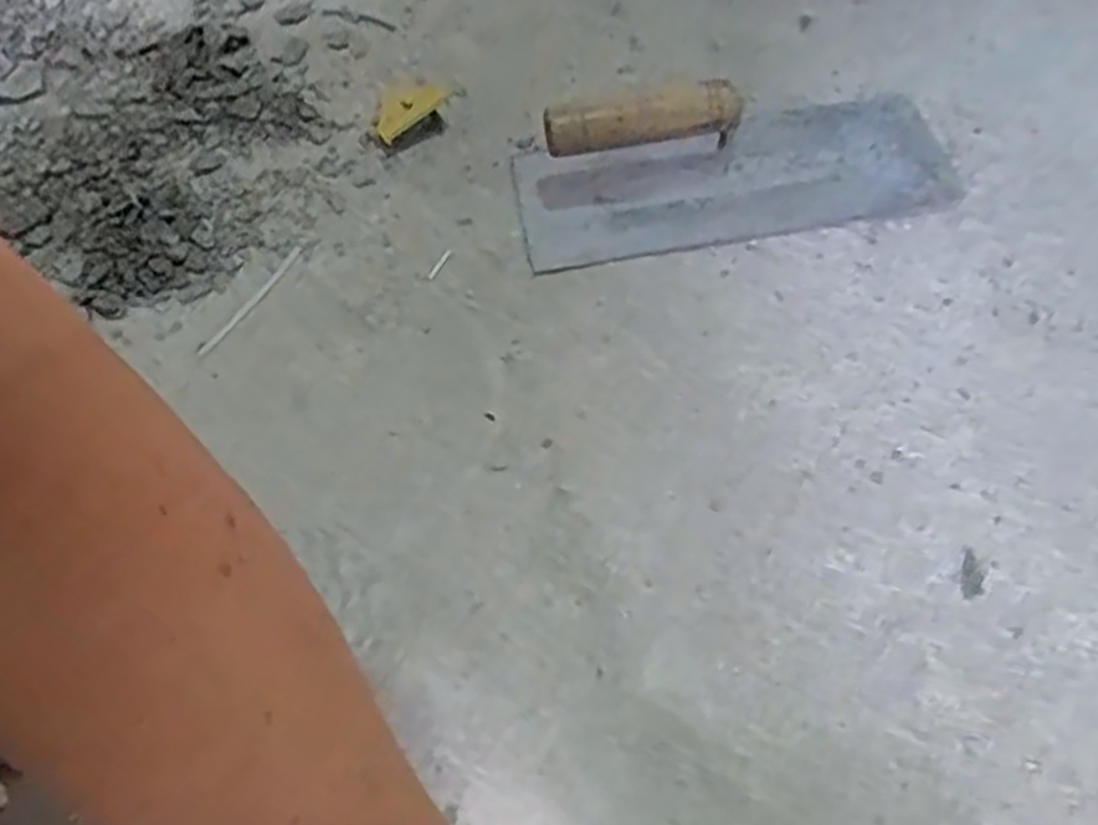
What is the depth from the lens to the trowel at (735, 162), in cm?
58.7
